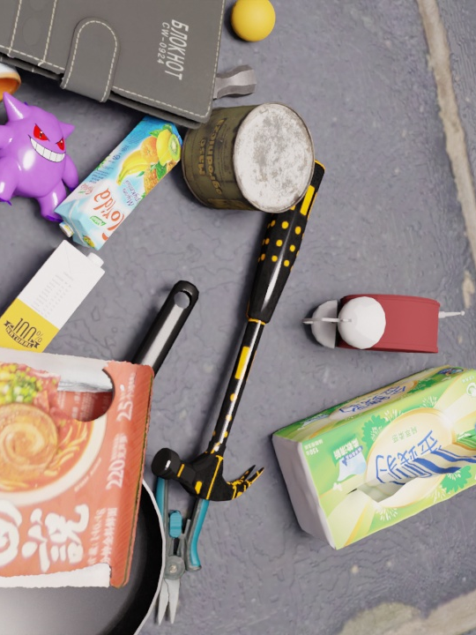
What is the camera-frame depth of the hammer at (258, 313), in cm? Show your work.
Opposite edges: (320, 162), (165, 481)
Physical span across the line of sight ≈ 31.3 cm
Span in pixels = √((320 - 165)² + (481 - 162)²) = 355 px
Focal length ≈ 810 px
Distance = focal length × physical span / span in pixels = 810 × 31.3 / 355 = 71.4 cm
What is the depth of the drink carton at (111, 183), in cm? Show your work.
Opposite edges: (173, 123), (69, 237)
Physical span across the line of sight ≈ 12.7 cm
Span in pixels = √((173 - 69)² + (237 - 123)²) = 154 px
Distance = focal length × physical span / span in pixels = 810 × 12.7 / 154 = 66.8 cm
